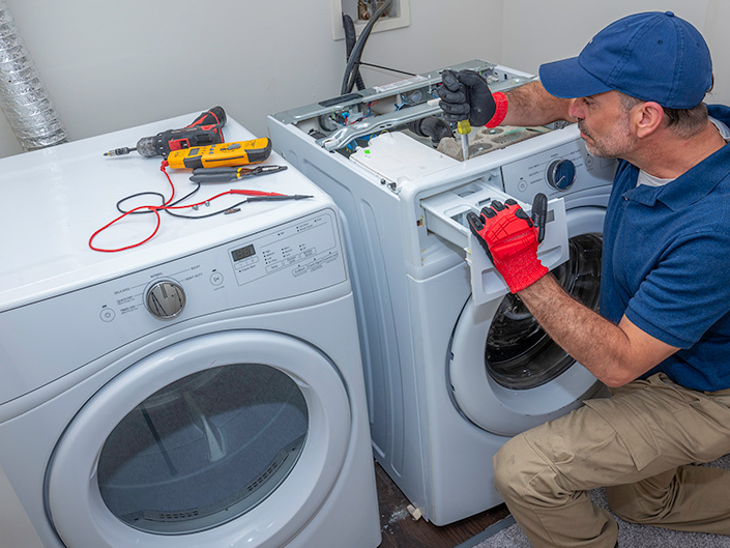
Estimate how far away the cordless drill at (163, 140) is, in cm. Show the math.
Edges: (106, 156), (223, 108)
Physical size across the view ~ 25.3 cm
Size in the image = sqrt((223 - 106)**2 + (156 - 108)**2) = 126 px
Focal length ~ 670 px
Depth = focal length * physical size / size in the image = 670 * 25.3 / 126 = 134.5 cm
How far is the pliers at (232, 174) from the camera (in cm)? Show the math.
Edges: (191, 175), (285, 170)
Physical size across the view ~ 17.3 cm
Size in the image = sqrt((285 - 191)**2 + (175 - 170)**2) = 94 px
Depth = focal length * physical size / size in the image = 670 * 17.3 / 94 = 123.3 cm
